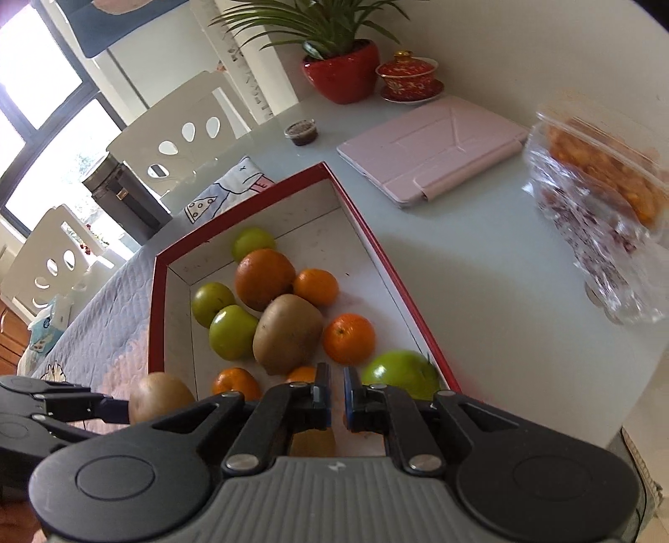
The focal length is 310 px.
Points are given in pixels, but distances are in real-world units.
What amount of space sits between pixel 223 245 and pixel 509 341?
31.1cm

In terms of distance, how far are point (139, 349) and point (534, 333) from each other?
44.3 cm

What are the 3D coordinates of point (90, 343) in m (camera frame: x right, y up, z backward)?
(-0.399, -0.079, -0.391)

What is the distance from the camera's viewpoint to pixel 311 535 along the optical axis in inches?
1.47

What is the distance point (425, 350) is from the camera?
8.04 inches

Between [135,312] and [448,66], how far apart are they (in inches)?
25.62

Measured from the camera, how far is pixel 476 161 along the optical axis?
1.108 ft

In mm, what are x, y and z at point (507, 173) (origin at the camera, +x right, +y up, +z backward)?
(219, 156, -330)

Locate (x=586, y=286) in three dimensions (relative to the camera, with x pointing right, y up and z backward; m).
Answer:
(0.245, 0.009, -0.232)

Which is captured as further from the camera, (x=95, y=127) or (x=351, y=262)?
(x=95, y=127)

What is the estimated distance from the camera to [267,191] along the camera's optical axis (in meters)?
0.308

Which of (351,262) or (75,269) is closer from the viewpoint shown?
(351,262)

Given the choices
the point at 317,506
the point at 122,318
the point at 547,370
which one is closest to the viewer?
the point at 317,506

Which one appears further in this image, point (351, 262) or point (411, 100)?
point (411, 100)

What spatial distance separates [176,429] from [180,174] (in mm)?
764

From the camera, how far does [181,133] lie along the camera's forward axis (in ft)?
2.037

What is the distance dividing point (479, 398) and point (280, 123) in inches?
24.32

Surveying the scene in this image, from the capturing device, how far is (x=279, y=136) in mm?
546

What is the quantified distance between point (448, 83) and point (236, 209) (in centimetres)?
44.7

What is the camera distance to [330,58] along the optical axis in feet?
1.497

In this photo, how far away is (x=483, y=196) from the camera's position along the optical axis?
0.323m

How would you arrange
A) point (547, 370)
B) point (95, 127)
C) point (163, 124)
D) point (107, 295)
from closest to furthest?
point (547, 370)
point (107, 295)
point (163, 124)
point (95, 127)

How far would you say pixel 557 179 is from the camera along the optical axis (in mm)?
216
